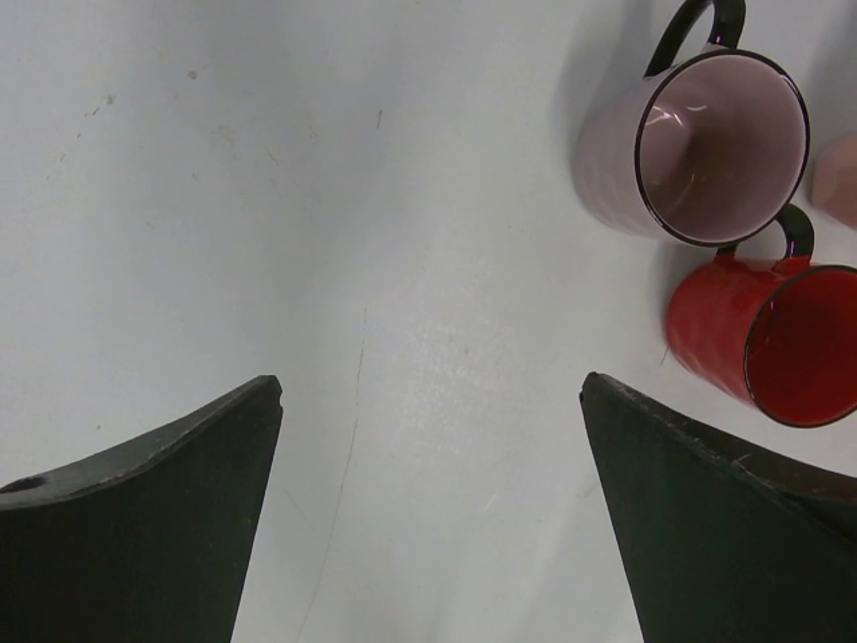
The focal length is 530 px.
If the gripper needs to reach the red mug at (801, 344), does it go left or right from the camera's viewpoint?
right
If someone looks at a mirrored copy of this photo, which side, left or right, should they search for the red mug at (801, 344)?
left
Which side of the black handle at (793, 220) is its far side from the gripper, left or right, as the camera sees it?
right
